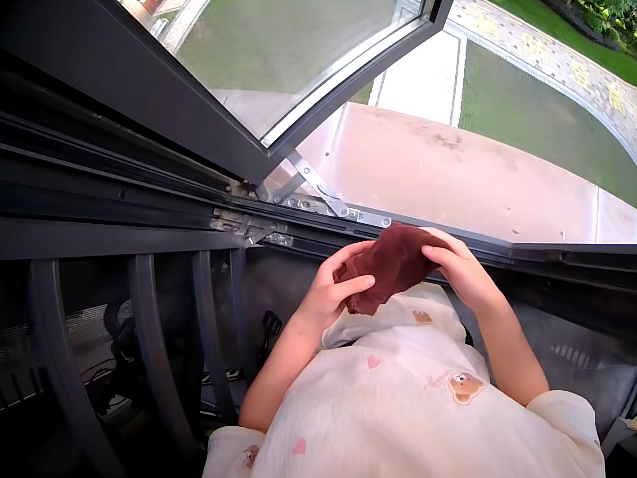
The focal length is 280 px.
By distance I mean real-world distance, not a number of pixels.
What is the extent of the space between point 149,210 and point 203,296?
0.15 meters

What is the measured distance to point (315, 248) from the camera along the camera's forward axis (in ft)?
1.63

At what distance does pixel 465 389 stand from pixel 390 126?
5.810 ft

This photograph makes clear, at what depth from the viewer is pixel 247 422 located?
0.31 m

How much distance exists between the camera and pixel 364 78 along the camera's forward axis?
406 millimetres

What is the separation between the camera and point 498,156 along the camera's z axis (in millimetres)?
1557

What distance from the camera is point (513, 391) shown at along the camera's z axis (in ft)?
0.80

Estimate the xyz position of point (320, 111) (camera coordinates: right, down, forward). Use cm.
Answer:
(-0.3, -20.1, 40.8)

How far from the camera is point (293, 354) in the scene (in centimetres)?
33.1

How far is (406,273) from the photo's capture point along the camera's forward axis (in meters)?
0.31

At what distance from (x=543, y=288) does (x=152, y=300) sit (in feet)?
1.65

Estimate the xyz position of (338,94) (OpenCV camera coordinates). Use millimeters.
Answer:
(26, -232, 401)

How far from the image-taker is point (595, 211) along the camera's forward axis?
136.1 centimetres

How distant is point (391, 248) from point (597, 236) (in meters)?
2.41

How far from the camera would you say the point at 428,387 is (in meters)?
0.20

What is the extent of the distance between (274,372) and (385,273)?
7.68 inches

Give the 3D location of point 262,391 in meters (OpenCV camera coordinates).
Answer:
(-0.082, 0.202, 0.326)

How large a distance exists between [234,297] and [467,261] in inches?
15.09
